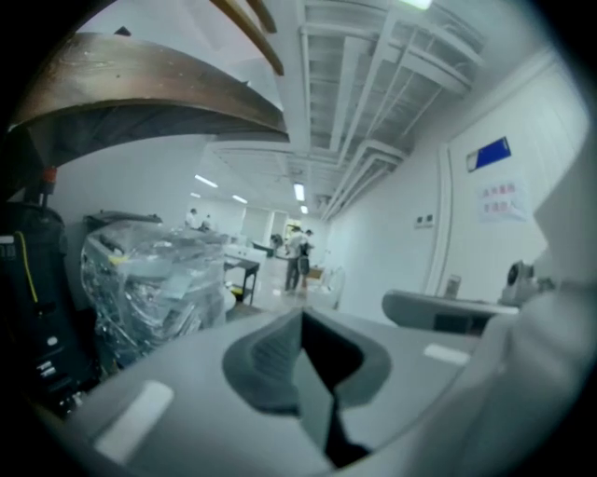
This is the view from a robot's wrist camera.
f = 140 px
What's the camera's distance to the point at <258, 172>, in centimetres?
Looks like 309.3 cm.
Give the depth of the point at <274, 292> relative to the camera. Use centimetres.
314.4 cm or so.
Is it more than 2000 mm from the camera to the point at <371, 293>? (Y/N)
N.
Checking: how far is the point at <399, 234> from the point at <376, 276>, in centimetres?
It comes to 56.6 cm.
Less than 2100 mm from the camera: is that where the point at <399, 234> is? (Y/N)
Y.
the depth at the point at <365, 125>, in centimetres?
It's roughly 123.5 cm from the lens.
